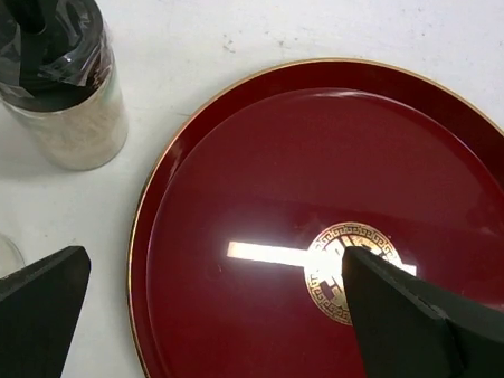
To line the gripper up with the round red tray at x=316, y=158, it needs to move 6.9 cm to the right.
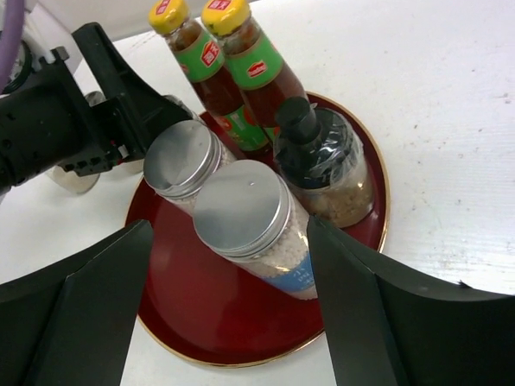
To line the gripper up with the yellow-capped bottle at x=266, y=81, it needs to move 2.6 cm to the right.
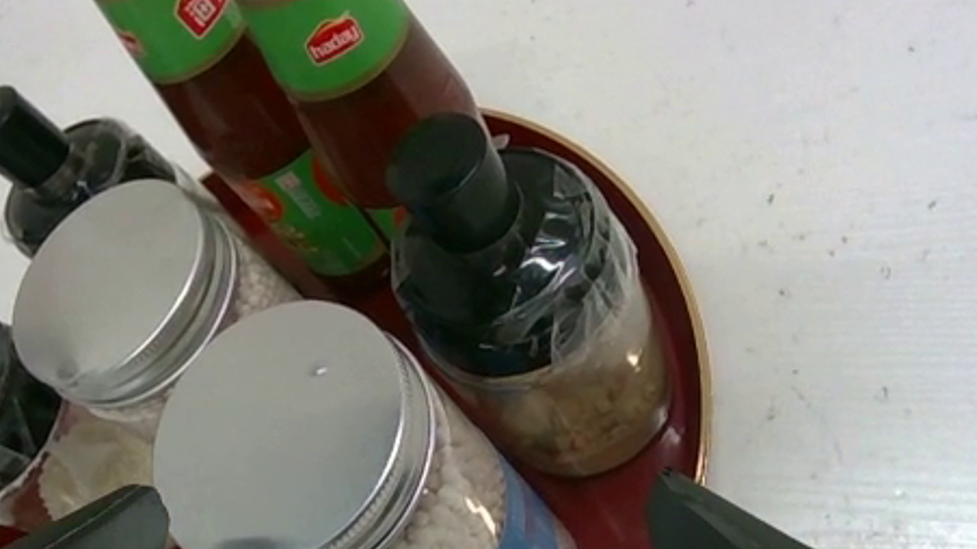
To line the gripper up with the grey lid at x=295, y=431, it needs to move 2.1 cm to the left.
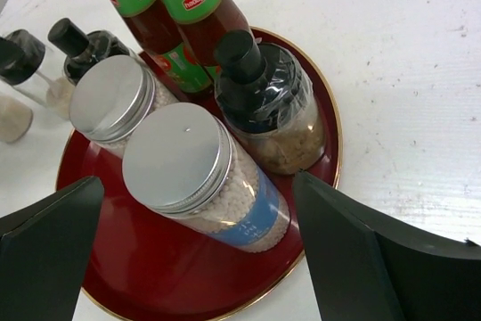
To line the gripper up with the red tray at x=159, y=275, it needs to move 3.8 cm to the left.
